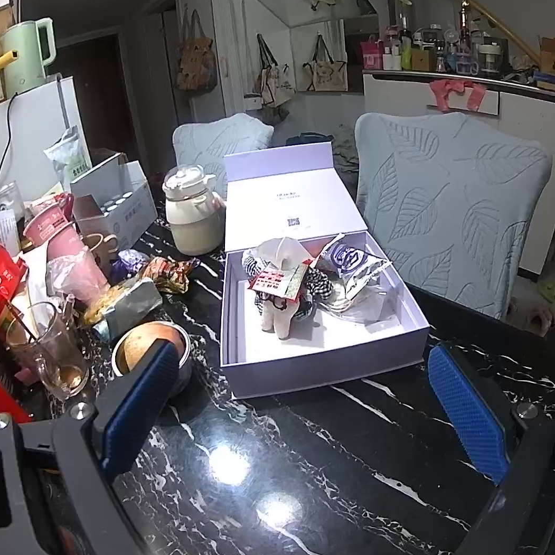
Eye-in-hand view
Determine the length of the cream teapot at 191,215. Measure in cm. 16.5
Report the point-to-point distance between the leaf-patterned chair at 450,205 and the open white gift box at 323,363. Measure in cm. 47.1
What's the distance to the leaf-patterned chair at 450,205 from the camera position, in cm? 62.4
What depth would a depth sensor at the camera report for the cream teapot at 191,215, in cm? 54.3
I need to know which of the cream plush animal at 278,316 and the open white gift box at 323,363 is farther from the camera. cream plush animal
